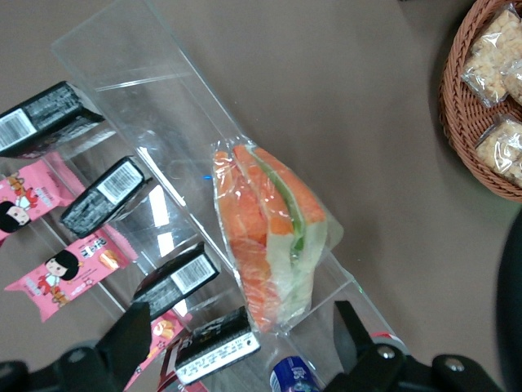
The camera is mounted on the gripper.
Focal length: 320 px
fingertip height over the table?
~25.2 cm.
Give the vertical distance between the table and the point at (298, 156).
~0.0 cm.
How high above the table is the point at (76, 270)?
~6.7 cm.
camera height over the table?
~40.0 cm.
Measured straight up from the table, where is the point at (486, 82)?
~4.3 cm.
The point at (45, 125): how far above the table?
~14.2 cm.
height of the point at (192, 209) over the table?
~14.0 cm.
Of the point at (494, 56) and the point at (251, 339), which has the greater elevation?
The point at (251, 339).
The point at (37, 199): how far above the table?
~6.7 cm.
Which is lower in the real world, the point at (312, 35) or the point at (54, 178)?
The point at (312, 35).
